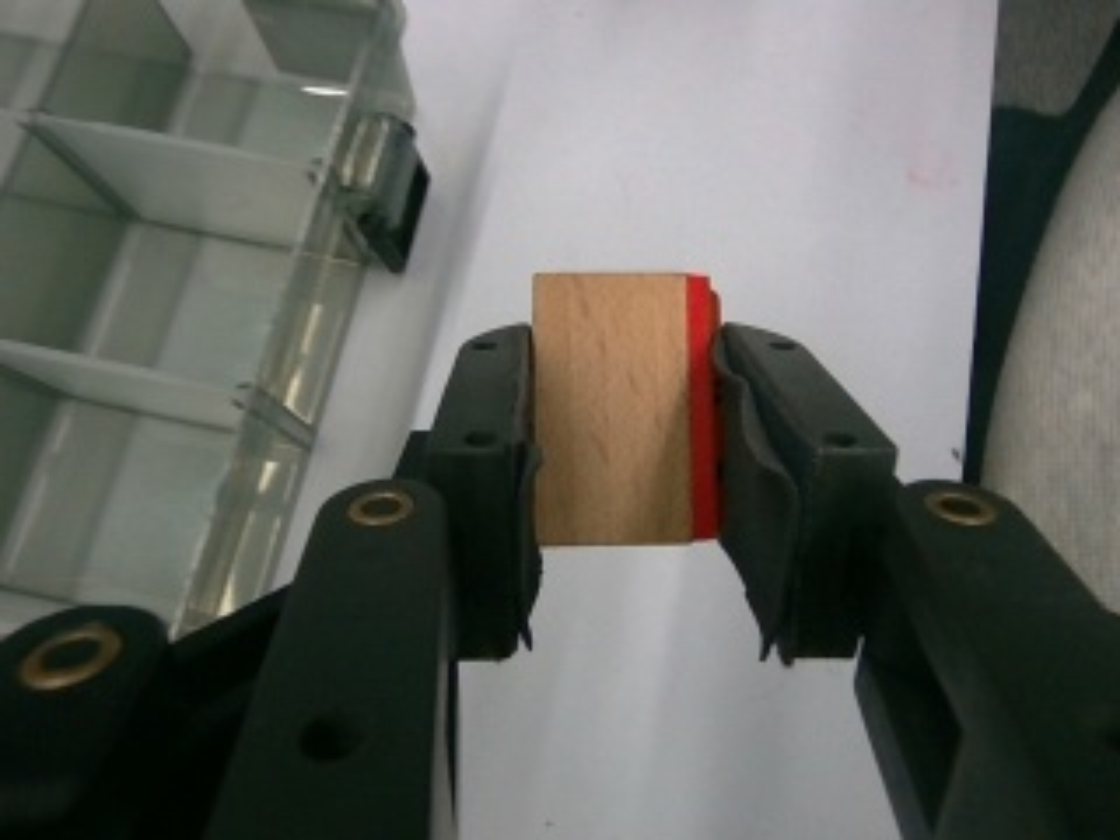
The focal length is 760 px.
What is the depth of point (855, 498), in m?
0.074
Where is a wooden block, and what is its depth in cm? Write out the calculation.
Position in the image: (621, 323)
Edge pixels: (624, 274), (624, 544)
Size in the image = 544 - 274 = 270 px
True size: about 3.2 cm
Distance from the camera = focal length * true size / size in the image = 760 * 3.2 / 270 = 9.0 cm
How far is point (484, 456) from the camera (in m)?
0.073
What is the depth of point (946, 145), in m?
0.204
